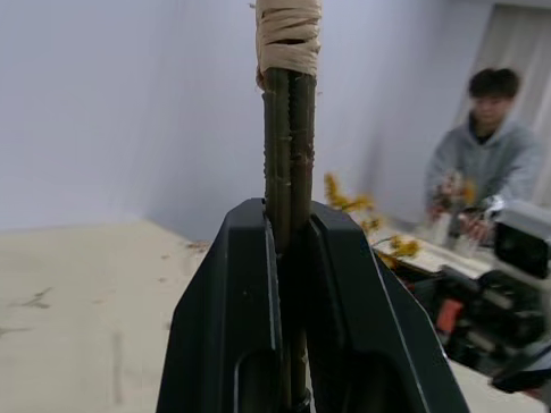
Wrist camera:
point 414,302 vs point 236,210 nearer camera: Point 414,302.
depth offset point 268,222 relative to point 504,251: -24.8cm.
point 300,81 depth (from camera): 8.2cm.
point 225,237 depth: 7.4cm.
